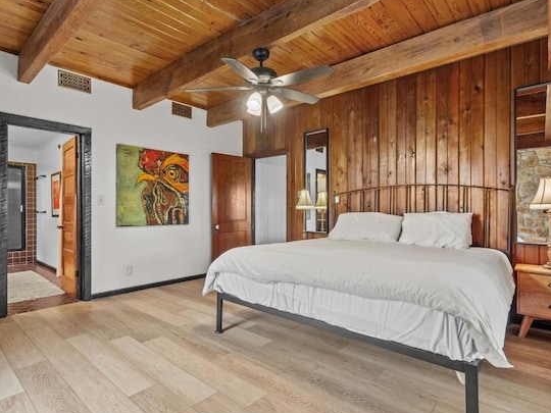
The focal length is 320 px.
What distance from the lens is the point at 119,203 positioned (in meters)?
4.28

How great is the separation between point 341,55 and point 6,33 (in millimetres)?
3413

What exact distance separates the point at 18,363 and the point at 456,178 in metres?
4.47

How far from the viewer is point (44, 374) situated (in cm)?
217

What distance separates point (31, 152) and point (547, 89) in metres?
8.61

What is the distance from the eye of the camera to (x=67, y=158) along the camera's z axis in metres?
4.31

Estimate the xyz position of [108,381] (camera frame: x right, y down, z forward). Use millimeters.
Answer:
(-1113, 1168, 2106)

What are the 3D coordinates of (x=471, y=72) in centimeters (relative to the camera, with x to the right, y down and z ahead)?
(216, -148, 367)

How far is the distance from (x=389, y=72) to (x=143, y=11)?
97.8 inches

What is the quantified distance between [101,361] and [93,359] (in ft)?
0.27

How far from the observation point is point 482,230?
359 cm

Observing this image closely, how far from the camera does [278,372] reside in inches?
90.3

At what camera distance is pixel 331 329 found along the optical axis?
2.32 metres

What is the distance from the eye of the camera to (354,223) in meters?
4.00

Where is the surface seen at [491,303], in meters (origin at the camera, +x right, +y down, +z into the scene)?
(1.20, 0.54, 1.86)

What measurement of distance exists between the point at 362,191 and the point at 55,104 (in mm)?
3999

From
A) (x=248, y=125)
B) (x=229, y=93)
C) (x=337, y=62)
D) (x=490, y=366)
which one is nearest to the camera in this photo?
(x=490, y=366)

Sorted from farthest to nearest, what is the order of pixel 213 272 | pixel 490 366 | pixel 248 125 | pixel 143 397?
pixel 248 125
pixel 213 272
pixel 490 366
pixel 143 397

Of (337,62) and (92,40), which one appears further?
(337,62)

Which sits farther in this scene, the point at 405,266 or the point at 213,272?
the point at 213,272

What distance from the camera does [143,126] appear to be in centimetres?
454

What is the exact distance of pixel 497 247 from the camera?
11.5 ft

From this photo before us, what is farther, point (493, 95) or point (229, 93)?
point (229, 93)
